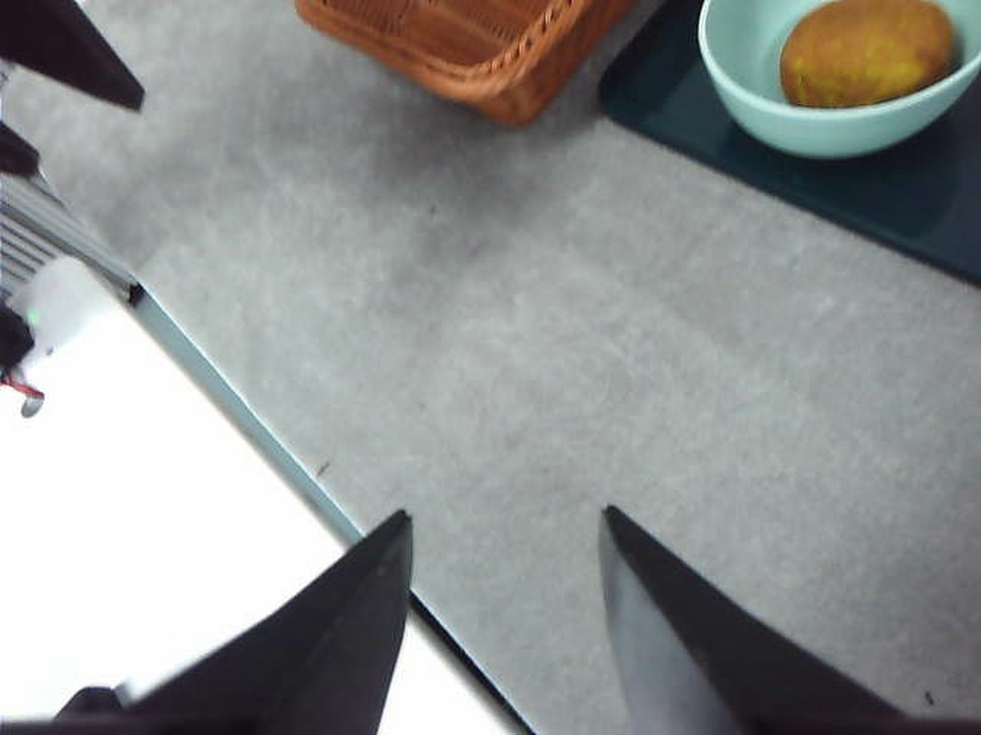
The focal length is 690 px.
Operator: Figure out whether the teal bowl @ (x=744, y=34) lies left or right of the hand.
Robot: Right
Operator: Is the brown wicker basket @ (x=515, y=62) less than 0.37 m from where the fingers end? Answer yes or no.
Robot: Yes
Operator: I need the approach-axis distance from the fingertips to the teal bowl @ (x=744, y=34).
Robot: About 262 mm
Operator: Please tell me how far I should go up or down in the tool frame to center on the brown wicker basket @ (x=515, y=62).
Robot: 88 mm up
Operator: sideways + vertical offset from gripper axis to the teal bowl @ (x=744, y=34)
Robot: 115 mm right; 100 mm up
